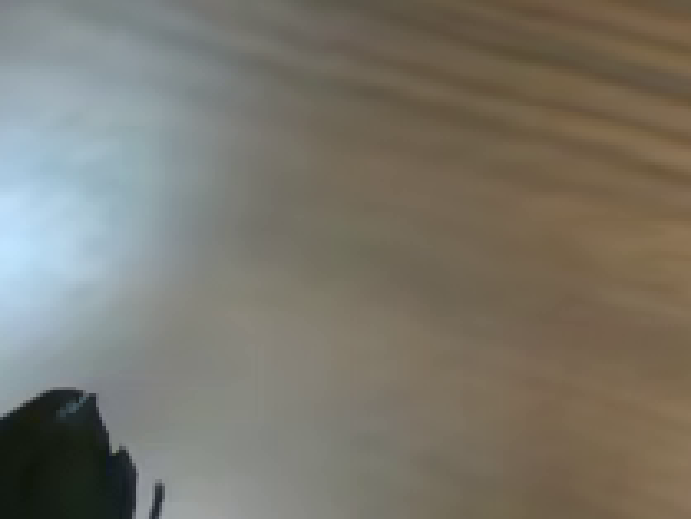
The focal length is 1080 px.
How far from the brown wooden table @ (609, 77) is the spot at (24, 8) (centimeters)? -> 16.7
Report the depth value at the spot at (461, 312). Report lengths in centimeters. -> 29.0
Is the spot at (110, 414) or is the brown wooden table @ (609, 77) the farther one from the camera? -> spot at (110, 414)
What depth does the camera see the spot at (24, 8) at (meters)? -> 0.317
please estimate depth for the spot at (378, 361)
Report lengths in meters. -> 0.309
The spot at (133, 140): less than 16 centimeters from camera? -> Nope.
